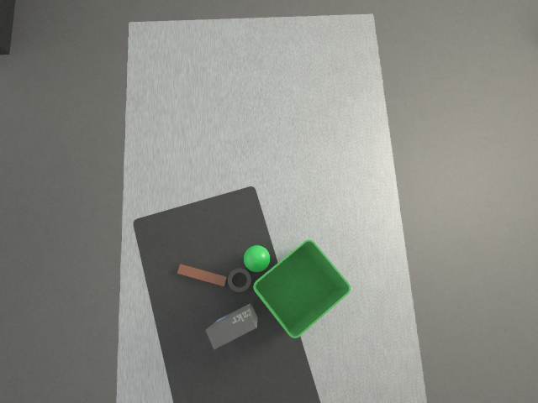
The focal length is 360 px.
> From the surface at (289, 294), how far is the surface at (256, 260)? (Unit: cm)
11 cm.
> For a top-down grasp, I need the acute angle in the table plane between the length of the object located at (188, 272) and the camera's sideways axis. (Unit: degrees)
15 deg.
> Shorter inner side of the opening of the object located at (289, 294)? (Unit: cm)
12 cm.
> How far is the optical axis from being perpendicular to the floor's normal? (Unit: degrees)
77 deg.
